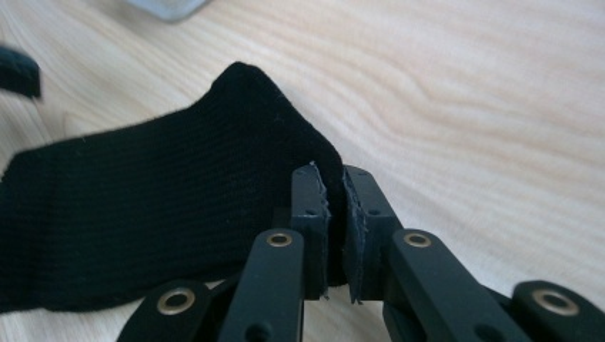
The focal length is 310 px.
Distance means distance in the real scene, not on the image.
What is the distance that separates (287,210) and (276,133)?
0.042 m

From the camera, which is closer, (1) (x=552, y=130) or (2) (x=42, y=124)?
(1) (x=552, y=130)

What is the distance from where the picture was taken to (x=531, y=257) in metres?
0.101

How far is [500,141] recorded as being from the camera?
0.409 ft

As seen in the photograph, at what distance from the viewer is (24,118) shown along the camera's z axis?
196 millimetres

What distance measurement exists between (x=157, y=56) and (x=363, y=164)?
0.524 ft

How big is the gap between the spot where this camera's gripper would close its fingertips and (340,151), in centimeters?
3.0

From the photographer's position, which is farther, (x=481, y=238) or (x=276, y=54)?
(x=276, y=54)

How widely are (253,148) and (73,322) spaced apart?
8.2 cm

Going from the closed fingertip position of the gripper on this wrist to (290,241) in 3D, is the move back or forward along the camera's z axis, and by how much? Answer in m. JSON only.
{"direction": "back", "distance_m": 0.045}

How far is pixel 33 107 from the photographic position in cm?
20.0

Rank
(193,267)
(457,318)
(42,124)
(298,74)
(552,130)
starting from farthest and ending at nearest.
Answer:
(42,124)
(298,74)
(552,130)
(193,267)
(457,318)

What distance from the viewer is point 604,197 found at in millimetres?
106

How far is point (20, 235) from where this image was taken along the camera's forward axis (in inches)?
4.37

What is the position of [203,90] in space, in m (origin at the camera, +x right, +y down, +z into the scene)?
(-0.056, -0.046, 0.177)

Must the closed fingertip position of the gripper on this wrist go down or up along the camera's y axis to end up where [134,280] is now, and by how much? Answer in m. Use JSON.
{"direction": "down", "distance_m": 0.028}

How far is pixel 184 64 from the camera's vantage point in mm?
194

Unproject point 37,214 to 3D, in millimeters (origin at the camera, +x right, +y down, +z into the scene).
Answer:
(-102, 17, 118)

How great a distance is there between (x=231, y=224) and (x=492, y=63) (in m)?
0.141

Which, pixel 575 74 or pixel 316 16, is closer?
pixel 575 74

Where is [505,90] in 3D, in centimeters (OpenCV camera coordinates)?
(9.1, -3.6, 13.7)

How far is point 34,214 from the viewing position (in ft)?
0.388

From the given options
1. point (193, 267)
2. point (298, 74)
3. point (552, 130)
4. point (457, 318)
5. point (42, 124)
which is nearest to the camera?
point (457, 318)

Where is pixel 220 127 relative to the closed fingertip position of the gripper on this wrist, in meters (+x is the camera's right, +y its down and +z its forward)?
(-0.044, -0.025, 0.023)

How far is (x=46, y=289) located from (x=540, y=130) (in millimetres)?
188

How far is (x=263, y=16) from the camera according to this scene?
20.5cm

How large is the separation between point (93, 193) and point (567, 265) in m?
0.173
